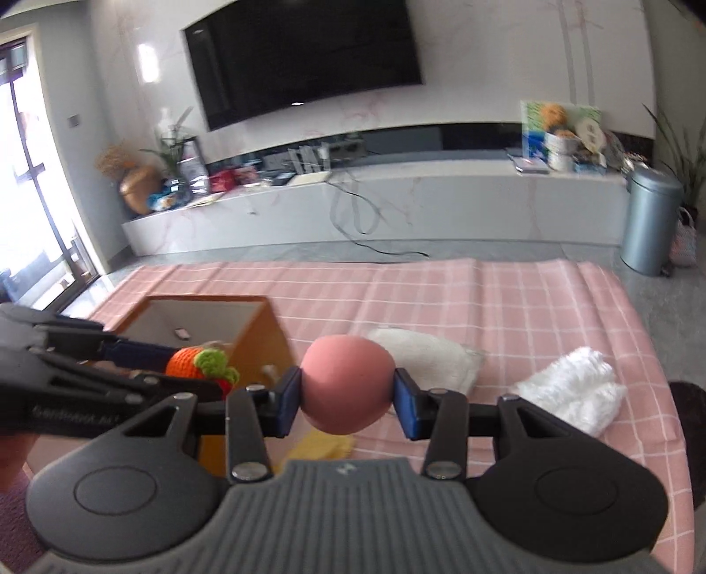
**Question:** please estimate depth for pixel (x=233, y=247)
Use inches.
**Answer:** 74.4 inches.

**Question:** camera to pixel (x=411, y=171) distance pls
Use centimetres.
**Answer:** 139.8 centimetres.

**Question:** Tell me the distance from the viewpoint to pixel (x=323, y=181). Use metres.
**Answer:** 1.499 metres.

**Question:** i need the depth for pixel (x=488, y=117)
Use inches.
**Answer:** 50.3 inches.

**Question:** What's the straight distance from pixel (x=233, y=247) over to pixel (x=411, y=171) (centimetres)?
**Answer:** 112.5 centimetres.

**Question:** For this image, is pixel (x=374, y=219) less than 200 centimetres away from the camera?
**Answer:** Yes.

